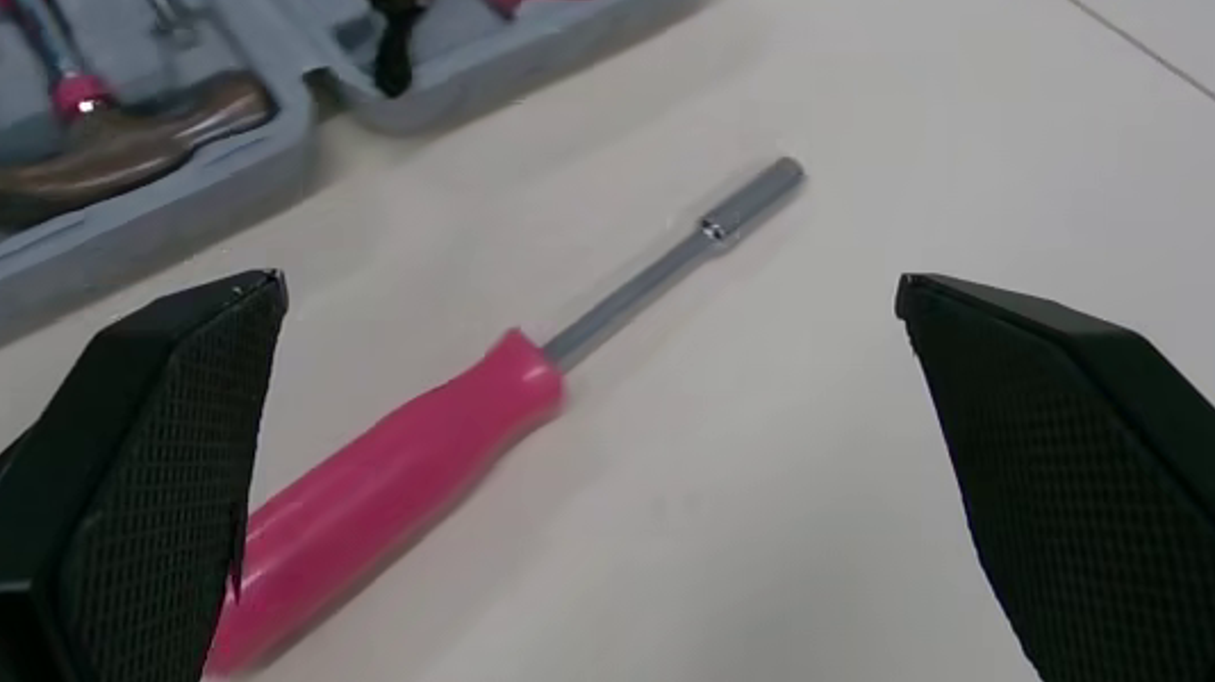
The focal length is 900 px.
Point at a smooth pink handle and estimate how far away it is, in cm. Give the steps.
Position in the image: (356, 508)
Edge pixels: (331, 458), (403, 546)
Apparent span = sqrt((403 - 331)^2 + (546 - 458)^2) = 114 px
True span ≈ 2.2 cm
Distance = focal length * true span / apparent span = 900 * 2.2 / 114 = 17.4 cm
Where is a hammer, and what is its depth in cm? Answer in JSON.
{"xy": [119, 148], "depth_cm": 21.0}
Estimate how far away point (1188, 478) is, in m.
0.061
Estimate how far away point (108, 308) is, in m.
0.206
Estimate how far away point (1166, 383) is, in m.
0.070
